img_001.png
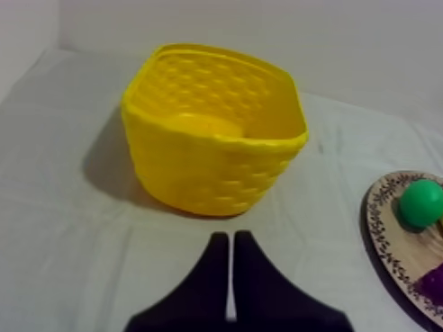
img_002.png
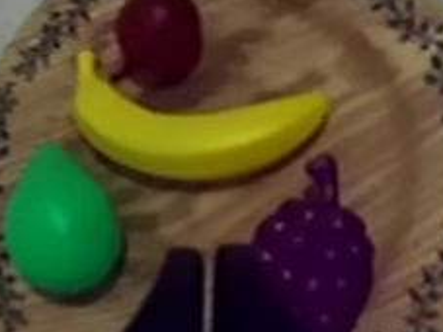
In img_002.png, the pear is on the left.
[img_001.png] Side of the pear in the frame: right.
